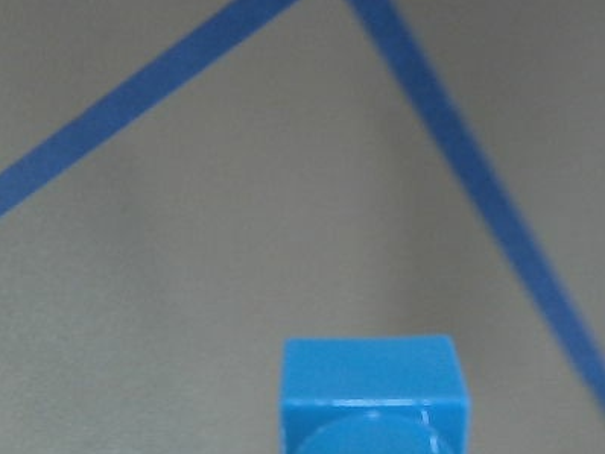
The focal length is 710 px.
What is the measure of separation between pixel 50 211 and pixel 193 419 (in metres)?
0.084

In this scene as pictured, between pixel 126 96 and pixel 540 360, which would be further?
pixel 540 360

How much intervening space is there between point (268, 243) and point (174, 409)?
0.224 ft

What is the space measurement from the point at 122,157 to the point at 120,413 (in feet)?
0.295

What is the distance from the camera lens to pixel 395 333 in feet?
0.750

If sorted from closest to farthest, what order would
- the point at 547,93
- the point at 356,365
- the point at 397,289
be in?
the point at 356,365 → the point at 547,93 → the point at 397,289

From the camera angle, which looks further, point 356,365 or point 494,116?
point 494,116

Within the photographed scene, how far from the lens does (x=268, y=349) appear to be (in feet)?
0.760

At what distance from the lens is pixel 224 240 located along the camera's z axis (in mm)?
218

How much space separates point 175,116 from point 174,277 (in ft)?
0.169

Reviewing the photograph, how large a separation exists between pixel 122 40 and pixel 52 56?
20mm

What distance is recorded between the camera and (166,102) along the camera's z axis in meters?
0.201

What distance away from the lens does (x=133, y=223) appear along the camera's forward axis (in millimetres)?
216

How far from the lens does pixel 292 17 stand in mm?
192

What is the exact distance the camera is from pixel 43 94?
20.1cm

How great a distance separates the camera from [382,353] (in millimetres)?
138

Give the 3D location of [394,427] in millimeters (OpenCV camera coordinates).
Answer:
(16, 35, 124)

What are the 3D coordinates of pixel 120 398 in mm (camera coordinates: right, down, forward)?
(-60, 57, 239)

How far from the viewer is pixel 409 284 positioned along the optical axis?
223 millimetres

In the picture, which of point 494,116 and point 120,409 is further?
point 120,409

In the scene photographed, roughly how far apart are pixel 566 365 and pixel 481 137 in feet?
0.275

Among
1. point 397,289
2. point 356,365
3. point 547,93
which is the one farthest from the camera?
point 397,289

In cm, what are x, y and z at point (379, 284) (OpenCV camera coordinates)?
(2.4, 1.8, 22.3)
